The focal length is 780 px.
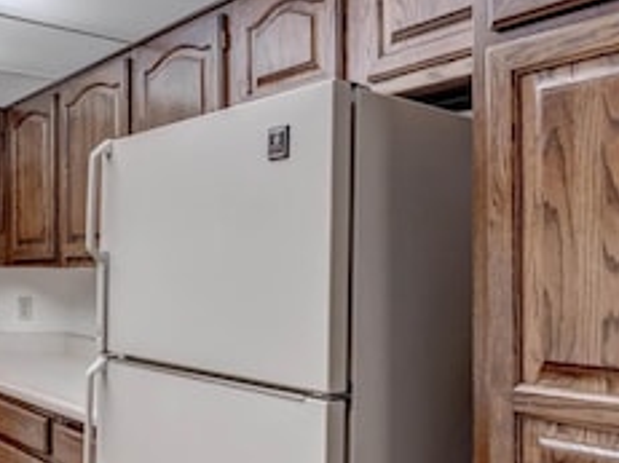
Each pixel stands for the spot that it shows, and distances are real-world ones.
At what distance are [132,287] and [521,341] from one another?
3.00 ft

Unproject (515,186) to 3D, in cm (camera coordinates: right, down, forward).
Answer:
(28, -6, 117)

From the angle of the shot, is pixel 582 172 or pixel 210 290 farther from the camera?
pixel 210 290

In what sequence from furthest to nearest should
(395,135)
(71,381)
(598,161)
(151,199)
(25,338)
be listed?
(25,338)
(71,381)
(151,199)
(395,135)
(598,161)

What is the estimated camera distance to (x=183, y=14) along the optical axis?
2.44 m

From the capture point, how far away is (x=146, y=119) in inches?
105

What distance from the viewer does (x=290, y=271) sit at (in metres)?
1.34

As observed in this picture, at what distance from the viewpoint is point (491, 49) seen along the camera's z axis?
1.23m

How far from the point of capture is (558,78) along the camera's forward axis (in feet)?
3.76

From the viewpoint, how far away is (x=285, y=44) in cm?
217

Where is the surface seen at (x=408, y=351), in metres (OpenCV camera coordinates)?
(0.16, 0.21, 1.38)

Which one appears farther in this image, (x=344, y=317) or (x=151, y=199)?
(x=151, y=199)

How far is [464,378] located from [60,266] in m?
2.09

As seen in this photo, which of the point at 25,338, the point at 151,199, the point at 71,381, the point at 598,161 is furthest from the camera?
the point at 25,338

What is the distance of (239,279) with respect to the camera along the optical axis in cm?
144

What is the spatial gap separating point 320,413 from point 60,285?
107 inches

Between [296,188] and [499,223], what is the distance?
34cm

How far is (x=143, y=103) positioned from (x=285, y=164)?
1472mm

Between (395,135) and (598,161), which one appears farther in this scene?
(395,135)

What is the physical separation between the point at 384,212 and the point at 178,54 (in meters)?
1.41

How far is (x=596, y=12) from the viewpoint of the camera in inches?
44.1

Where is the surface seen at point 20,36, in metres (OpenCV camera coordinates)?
(-0.99, -0.66, 2.57)

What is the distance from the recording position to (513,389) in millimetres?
1159
